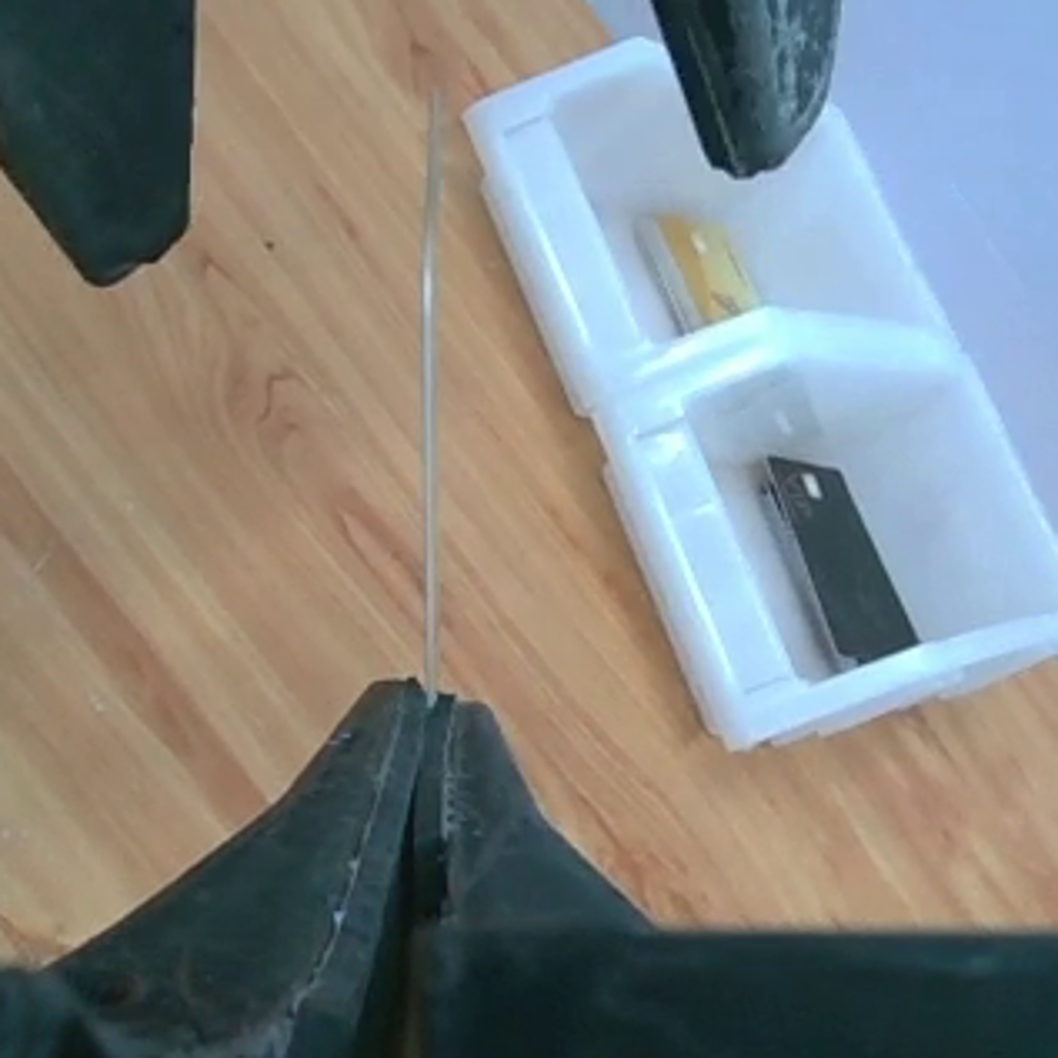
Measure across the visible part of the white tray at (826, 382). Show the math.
Actual span ≈ 24.8 cm
Edge pixels: (637, 42), (916, 703)
Span in the image = √((916 − 637)² + (703 − 42)²) = 717 px
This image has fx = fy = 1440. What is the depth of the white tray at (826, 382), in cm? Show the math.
Depth = focal length × actual span / span in the image = 1440 × 24.8 / 717 = 49.8 cm
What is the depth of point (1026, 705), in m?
0.646
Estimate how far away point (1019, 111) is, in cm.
60.4
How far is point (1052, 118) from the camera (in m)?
0.597
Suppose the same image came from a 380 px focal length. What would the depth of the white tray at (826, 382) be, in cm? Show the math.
Depth = focal length × actual span / span in the image = 380 × 24.8 / 717 = 13.1 cm
